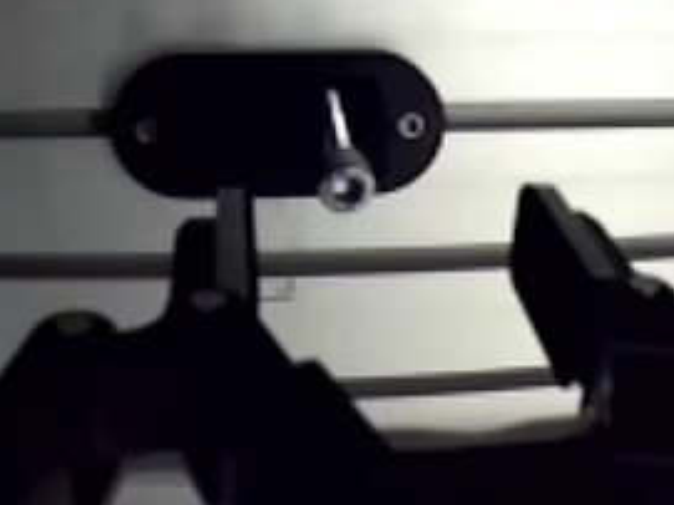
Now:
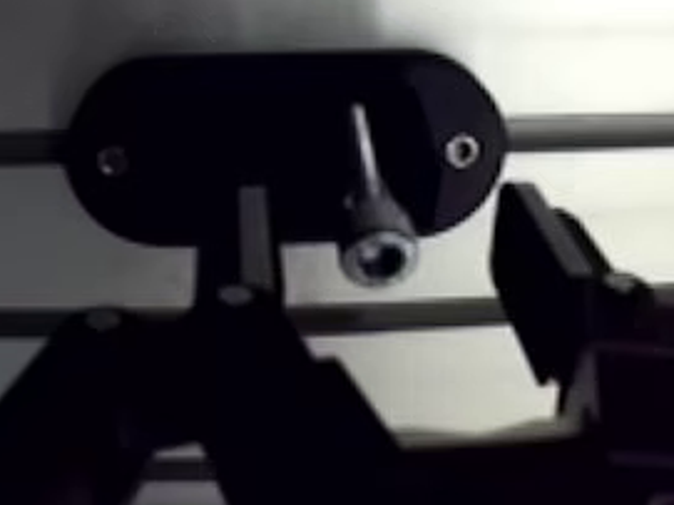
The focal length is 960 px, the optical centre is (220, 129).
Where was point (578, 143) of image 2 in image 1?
[504, 124]
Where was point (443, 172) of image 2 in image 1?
[392, 141]
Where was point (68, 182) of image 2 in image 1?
[112, 150]
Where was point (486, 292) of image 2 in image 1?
[434, 244]
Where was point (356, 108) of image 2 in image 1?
[331, 92]
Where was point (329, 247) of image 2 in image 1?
[310, 199]
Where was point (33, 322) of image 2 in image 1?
[78, 265]
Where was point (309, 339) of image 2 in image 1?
[295, 281]
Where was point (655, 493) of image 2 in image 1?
on the gripper
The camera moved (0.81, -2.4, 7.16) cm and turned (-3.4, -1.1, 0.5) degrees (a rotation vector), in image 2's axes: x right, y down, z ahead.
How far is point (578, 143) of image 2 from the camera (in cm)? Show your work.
In image 1: (504, 124)
Lens distortion: too large to triangulate
Depth ≈ 23.4 cm
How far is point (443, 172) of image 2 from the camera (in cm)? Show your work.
In image 1: (392, 141)
Lens distortion: small
Corrected for the turn = (392, 141) rotated by (3.4, 1.1, -0.5) degrees = (411, 82)
Disparity in y = 82 - 172 = -90 px
Pixels from centre = 82 - 129 = -47 px
Depth = (focal length * move down - pixels from centre * move ahead) / disparity = (960 * (-2.4) - (-47) * 7.16) / (-90) = (-2304 - (-336.52)) / (-90) = -1967.48 / (-90) = 21.9 cm
